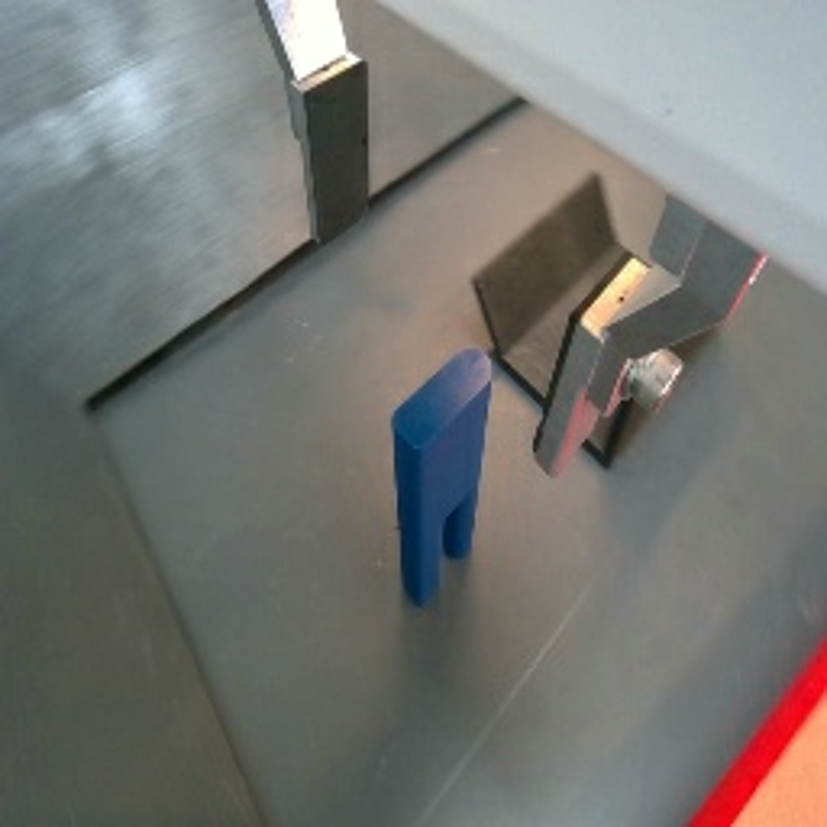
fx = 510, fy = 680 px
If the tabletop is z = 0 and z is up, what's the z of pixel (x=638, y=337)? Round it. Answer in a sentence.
Relative to the tabletop, the height of pixel (x=638, y=337) is 16 centimeters.
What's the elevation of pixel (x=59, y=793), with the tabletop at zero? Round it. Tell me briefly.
Measured up from the tabletop, pixel (x=59, y=793) is at 6 centimeters.
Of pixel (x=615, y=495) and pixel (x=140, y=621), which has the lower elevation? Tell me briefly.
Of pixel (x=615, y=495) and pixel (x=140, y=621), pixel (x=615, y=495) is lower.
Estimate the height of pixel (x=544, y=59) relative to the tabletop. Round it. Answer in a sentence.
Relative to the tabletop, the height of pixel (x=544, y=59) is 20 centimeters.
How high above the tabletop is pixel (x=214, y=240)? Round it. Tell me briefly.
Measured up from the tabletop, pixel (x=214, y=240) is at 3 centimeters.
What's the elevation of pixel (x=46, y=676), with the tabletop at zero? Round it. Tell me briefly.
Measured up from the tabletop, pixel (x=46, y=676) is at 5 centimeters.
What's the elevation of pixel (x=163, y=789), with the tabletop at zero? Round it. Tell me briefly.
Pixel (x=163, y=789) is 3 centimeters above the tabletop.
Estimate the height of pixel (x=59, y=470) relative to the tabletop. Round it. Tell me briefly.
Pixel (x=59, y=470) is 3 centimeters above the tabletop.
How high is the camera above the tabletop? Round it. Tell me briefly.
The camera is 23 centimeters above the tabletop.
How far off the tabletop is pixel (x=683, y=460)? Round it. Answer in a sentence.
Relative to the tabletop, the height of pixel (x=683, y=460) is 0 centimeters.
